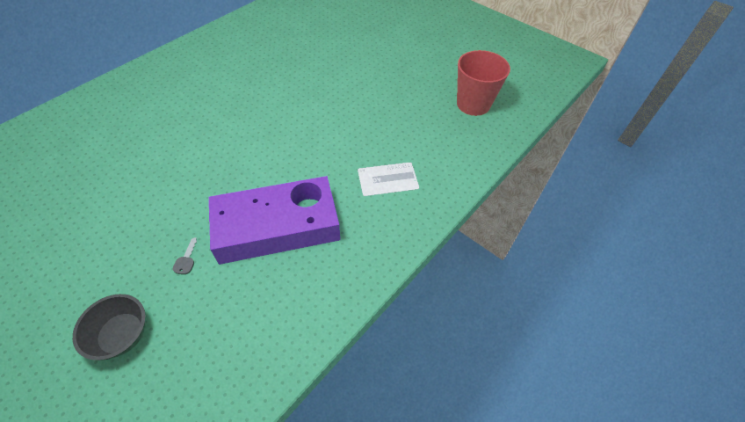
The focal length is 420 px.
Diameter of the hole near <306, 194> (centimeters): 4.3
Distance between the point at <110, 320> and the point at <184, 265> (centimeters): 10.3
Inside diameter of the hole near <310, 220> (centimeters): 1.0
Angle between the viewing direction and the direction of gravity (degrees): 36
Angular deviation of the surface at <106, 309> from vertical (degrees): 25
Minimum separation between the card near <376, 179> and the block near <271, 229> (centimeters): 4.8
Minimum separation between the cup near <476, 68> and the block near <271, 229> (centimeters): 27.8
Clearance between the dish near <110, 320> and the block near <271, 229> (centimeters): 9.5
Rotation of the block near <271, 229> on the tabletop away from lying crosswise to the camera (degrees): 14
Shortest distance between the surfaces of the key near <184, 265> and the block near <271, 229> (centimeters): 2.7
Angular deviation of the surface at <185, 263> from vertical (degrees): 90
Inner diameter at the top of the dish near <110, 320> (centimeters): 6.9
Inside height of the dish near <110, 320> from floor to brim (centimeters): 2.5
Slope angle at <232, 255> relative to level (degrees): 90
